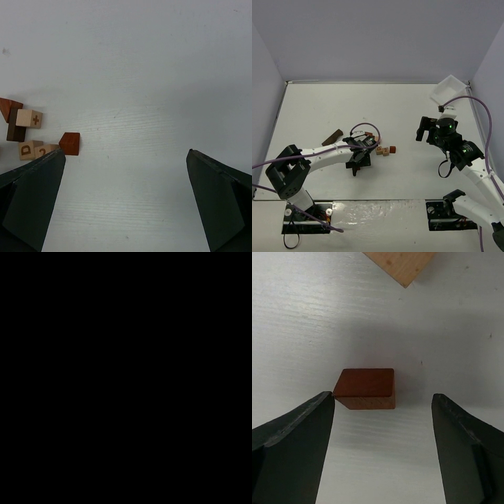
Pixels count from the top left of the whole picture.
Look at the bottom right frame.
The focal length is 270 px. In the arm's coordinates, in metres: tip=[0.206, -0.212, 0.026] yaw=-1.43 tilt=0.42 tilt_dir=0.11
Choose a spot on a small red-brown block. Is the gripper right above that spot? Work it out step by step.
Small red-brown block: at (365, 388)
Going straight down, the gripper lands at: (382, 398)
Error right in the image ≈ -0.008 m
Error up in the image ≈ 0.011 m
Image right, in the arm's axes = (cos(yaw), sin(yaw)) = (cos(-1.43), sin(-1.43)) = (0.140, -0.990)
Image up, in the arm's axes = (-sin(yaw), cos(yaw)) = (0.990, 0.140)
Move = error right × image right + error up × image up = -0.008 × (0.140, -0.990) + 0.011 × (0.990, 0.140) = (0.010, 0.009) m
New position = tip + move = (0.206, -0.212) + (0.010, 0.009) = (0.216, -0.203) m
Length of the move = √(0.010² + 0.009²) = 0.013 m
Lined up (within 0.02 m)? 0.013 < 0.02, so yes
